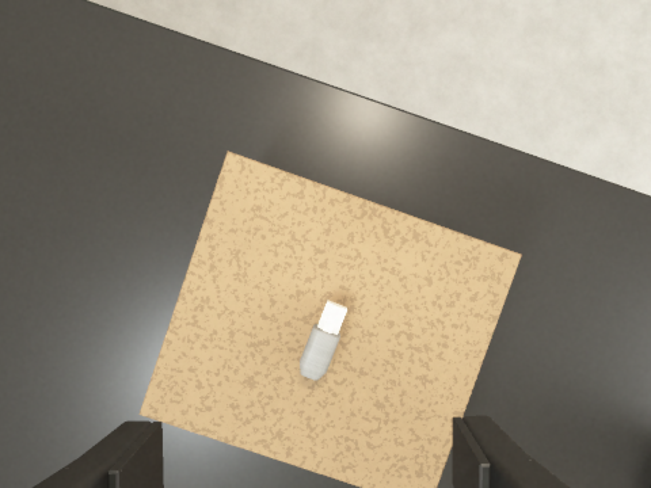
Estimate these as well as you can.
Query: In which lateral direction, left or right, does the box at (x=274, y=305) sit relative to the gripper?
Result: left
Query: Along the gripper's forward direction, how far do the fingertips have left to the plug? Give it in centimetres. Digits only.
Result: 12.3
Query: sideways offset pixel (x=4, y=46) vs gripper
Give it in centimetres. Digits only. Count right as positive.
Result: -22.7
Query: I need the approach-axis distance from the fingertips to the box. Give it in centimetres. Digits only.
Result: 13.7
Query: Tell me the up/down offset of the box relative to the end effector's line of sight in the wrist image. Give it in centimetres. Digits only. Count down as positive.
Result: -1.5
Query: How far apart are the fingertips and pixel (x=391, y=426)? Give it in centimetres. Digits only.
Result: 15.2
